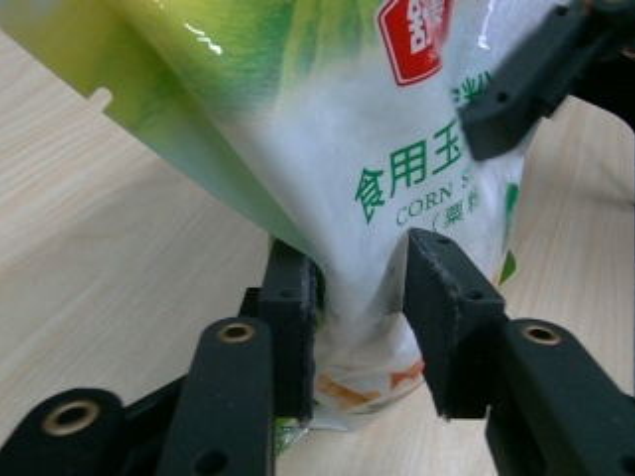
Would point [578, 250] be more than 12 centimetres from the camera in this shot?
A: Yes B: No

A: Yes

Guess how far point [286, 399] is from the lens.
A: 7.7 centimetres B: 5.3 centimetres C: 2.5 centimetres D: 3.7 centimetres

A: 7.7 centimetres

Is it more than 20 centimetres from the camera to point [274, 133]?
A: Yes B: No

B: No

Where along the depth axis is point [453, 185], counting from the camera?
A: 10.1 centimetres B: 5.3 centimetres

A: 10.1 centimetres

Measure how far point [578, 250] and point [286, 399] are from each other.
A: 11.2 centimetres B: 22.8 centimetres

B: 22.8 centimetres

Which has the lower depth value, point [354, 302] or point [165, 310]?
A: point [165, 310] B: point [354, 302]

B: point [354, 302]

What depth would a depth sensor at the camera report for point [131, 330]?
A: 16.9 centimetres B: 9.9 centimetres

A: 16.9 centimetres

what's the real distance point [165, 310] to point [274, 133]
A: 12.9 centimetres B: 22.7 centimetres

A: 12.9 centimetres

